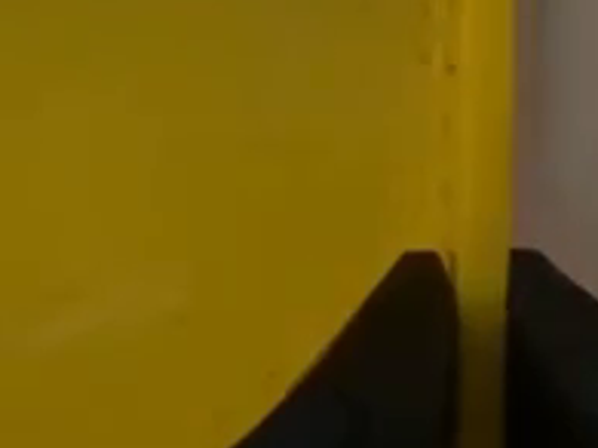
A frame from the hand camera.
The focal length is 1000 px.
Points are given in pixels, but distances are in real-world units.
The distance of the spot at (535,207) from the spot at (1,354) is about 109 mm.
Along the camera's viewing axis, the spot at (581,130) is 207 mm out.
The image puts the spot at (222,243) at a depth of 169 mm.
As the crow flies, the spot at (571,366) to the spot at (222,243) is 98 mm.
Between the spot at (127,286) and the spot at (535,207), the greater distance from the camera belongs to the spot at (535,207).
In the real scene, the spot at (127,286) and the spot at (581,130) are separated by 100 mm, point to point.
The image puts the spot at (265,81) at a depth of 163 mm.
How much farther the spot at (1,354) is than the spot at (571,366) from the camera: 101 mm.
